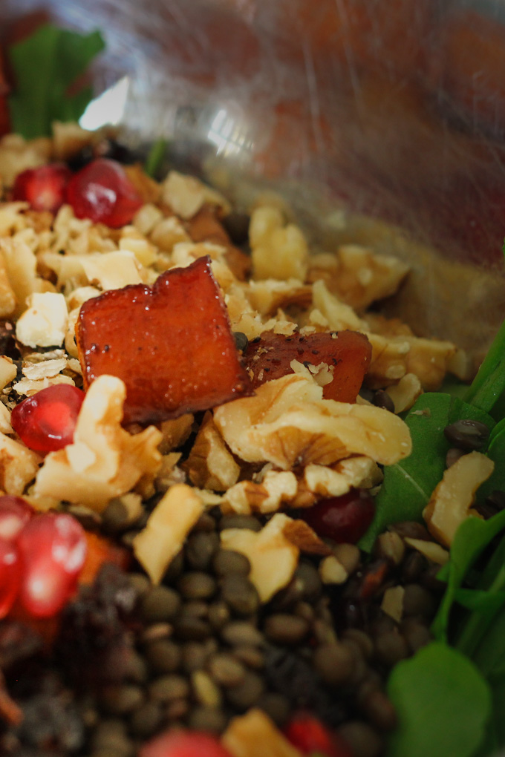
- the caramelized pumpkin chunk @ (x=163, y=344) width: 1.9 cm.
- the caramelized pumpkin chunk @ (x=163, y=344) distance from the pomegranate seed @ (x=50, y=562): 2.8 cm.
- the chopped walnut @ (x=308, y=427) size along longest axis: 2.1 cm.
- lens-to-seed @ (x=335, y=663) distance: 8.9 cm.
- width (the chopped walnut @ (x=308, y=427)): 0.9 cm.
- distance the seed @ (x=335, y=663) to the chopped walnut @ (x=308, y=427): 2.5 cm.
